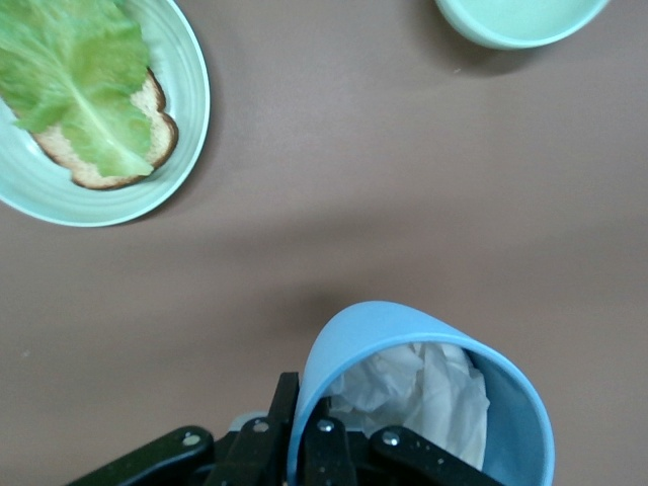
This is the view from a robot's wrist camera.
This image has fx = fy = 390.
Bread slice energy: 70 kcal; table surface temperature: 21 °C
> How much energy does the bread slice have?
The bread slice has 70 kcal of energy.
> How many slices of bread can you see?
One
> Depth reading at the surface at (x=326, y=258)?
Approx. 34.7 cm
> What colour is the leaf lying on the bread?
Green
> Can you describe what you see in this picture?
A black gripper is holding a light blue cup with crumpled white material inside, above a brownish surface with a plate of bread and lettuce and part of another pale green dish.
